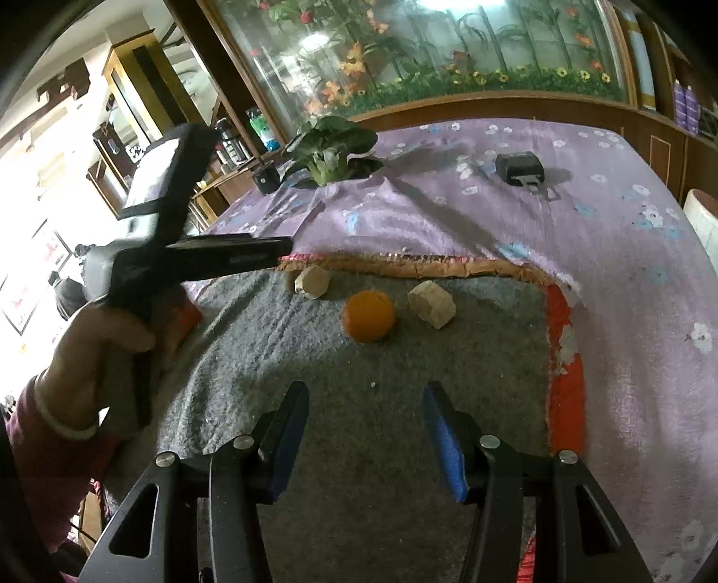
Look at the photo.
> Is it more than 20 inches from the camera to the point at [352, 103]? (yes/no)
yes
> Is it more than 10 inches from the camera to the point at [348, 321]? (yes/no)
no
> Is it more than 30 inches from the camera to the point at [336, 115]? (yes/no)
yes
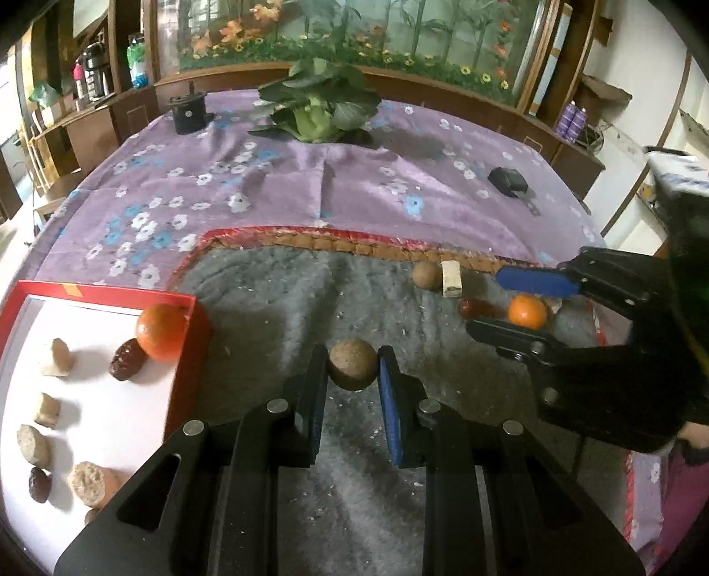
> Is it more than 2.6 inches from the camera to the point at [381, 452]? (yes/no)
yes
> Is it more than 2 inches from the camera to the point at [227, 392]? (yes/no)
yes
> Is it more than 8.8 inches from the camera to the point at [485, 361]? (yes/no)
no
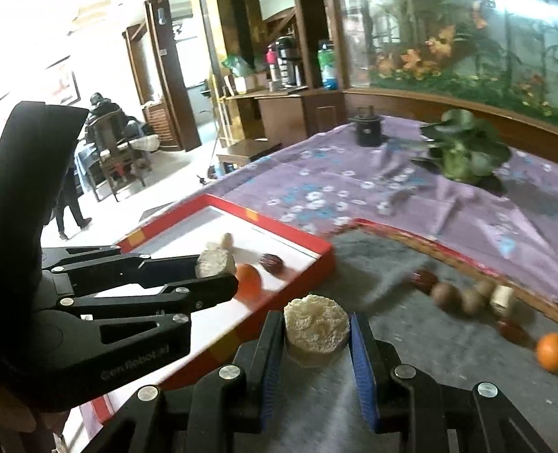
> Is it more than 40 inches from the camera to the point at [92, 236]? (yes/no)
yes
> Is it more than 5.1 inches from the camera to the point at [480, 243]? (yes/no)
yes
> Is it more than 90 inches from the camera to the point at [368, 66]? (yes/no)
no
